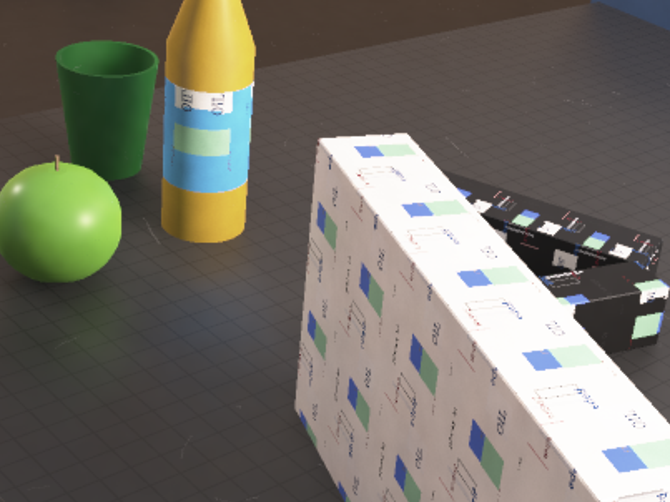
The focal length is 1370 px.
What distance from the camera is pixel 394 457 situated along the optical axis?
66.3 cm

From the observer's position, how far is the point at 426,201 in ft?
2.21

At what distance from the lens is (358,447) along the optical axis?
712 mm

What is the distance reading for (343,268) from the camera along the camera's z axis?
71.0 cm

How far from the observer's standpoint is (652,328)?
0.90 meters

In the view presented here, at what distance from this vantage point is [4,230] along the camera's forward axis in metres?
0.88

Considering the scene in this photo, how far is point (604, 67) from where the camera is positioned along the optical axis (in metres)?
1.39

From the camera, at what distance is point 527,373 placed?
54.5 cm

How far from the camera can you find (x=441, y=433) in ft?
1.99

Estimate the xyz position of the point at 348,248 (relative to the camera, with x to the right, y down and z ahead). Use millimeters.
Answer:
(7, -1, 700)
